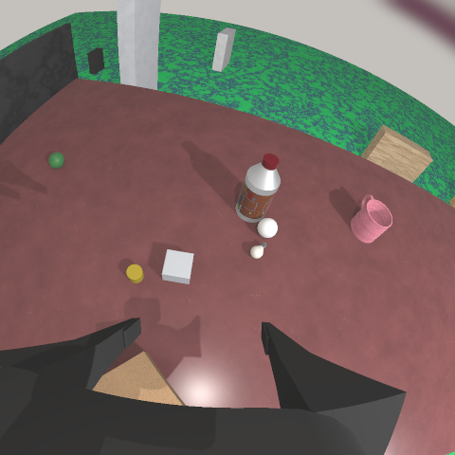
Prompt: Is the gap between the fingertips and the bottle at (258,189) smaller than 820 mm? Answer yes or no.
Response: Yes

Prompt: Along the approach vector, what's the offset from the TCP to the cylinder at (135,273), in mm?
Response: Roughly 289 mm ahead of the tips.

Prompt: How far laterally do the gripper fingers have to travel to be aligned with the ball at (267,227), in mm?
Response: I'd say 87 mm right.

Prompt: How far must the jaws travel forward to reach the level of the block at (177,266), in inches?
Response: Still 11.8 in.

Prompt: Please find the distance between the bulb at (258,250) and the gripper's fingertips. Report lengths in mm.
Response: roughly 364 mm

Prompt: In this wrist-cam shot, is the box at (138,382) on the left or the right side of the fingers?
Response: Left, that's it.

